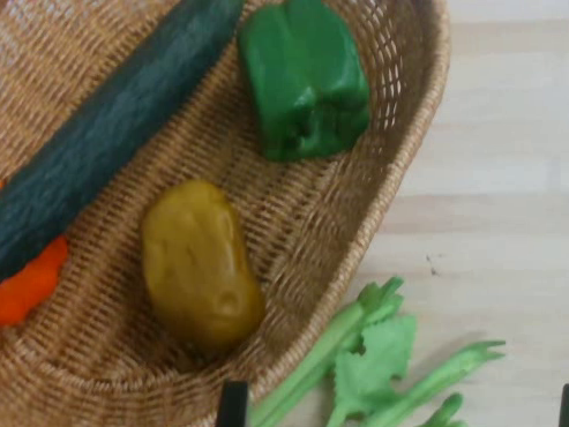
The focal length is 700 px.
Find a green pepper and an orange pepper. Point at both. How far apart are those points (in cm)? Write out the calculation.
Green pepper: at (308, 83), depth: about 35.8 cm
Orange pepper: at (5, 306), depth: about 35.8 cm
Gap in the image plane: about 19.2 cm
Depth gap = 35.8 - 35.8 = 0.0 cm
Distance = sqrt(gap in the image plane^2 + depth gap^2) = sqrt(19.2^2 + 0.0^2) = 19.2 cm
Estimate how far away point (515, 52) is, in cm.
43.4
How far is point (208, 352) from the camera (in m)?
0.362
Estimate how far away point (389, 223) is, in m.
0.403
